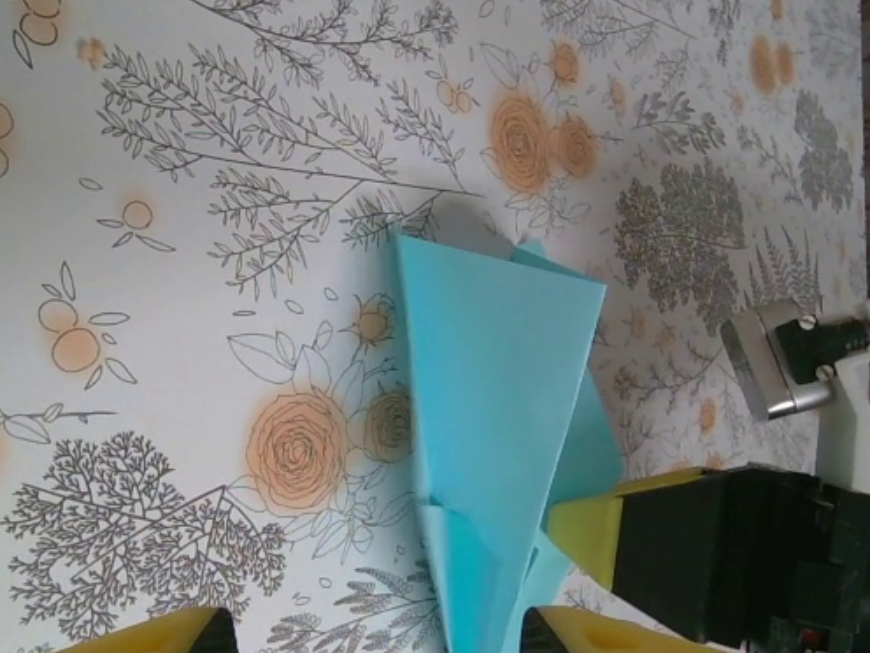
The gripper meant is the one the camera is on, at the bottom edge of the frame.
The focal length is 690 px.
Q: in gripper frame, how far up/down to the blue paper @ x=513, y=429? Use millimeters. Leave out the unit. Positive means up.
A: -43
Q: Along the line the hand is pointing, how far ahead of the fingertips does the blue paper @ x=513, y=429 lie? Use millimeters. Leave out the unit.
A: 135
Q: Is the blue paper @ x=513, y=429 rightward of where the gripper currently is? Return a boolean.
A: true
